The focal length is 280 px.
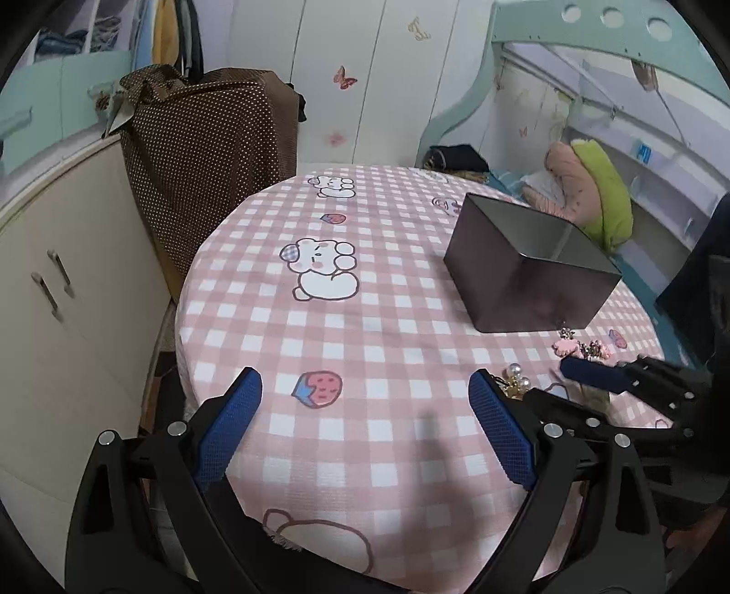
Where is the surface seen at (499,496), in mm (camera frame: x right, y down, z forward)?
(68, 103, 103)

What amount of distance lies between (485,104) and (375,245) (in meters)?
1.687

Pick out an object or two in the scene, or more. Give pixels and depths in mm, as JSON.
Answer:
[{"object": "round table", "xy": [320, 320], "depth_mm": 178}]

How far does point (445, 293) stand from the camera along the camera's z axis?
21.8cm

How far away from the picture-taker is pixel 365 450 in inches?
4.71

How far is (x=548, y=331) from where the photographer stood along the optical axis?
203 mm

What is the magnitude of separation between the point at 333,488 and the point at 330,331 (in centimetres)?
9.4

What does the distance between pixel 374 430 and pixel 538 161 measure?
7.242 feet

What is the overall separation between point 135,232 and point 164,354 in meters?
0.431

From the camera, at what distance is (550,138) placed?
1484mm

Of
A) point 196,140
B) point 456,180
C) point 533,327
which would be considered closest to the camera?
point 533,327

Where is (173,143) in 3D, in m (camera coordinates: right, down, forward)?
(-0.536, -0.418, 0.559)

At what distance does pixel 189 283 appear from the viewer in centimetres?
18.5

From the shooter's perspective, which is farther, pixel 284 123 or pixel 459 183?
pixel 284 123

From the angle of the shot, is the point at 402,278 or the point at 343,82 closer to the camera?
the point at 402,278

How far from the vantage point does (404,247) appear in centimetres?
26.0

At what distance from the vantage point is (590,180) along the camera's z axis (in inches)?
40.42

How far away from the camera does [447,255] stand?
9.69 inches
